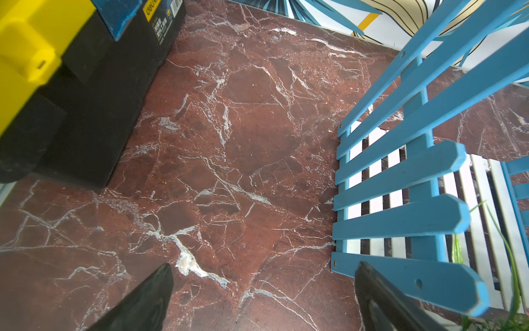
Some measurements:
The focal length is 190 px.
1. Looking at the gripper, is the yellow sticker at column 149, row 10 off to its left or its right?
left
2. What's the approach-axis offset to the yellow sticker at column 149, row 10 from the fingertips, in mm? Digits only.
242
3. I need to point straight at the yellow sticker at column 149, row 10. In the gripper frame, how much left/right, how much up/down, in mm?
151 left / 148 up
